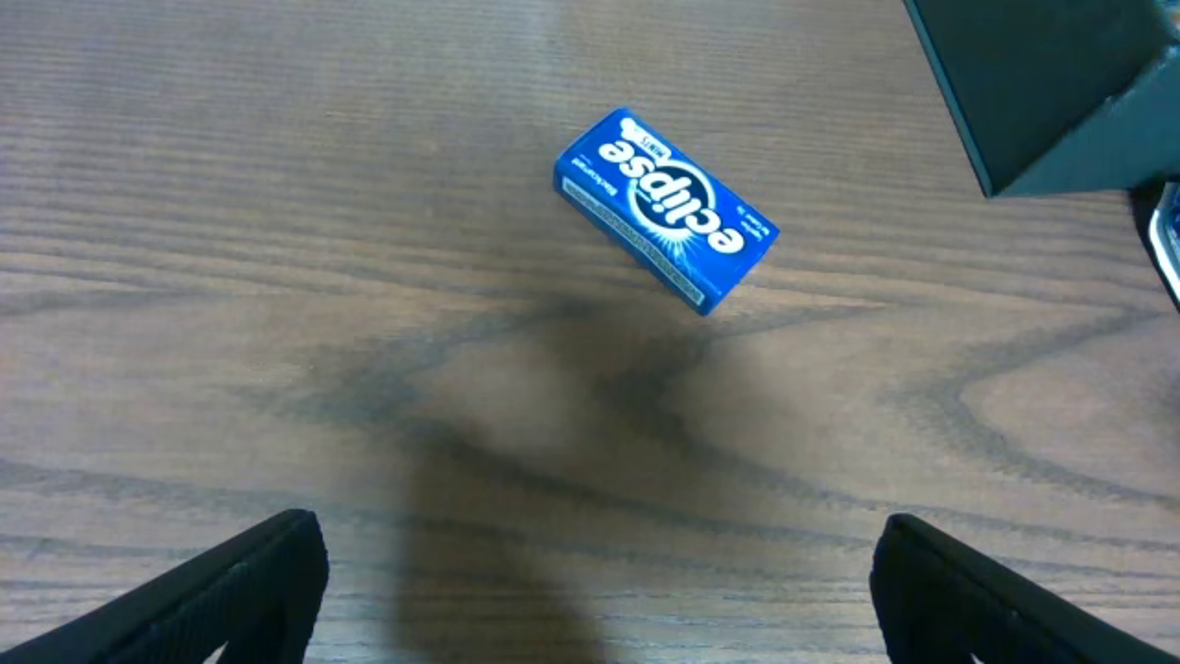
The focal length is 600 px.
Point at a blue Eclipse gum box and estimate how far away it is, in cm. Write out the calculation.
Pixel: (653, 200)
Endpoints: (582, 136), (744, 276)
Span in the image = √((744 - 582)² + (276 - 136)²) = 214 px
Physical span ≈ 7.7 cm
Distance from the camera = focal length · physical span / span in the image = 600 · 7.7 / 214 = 21.6 cm
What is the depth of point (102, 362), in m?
0.199
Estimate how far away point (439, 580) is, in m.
0.183
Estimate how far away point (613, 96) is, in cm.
25.3
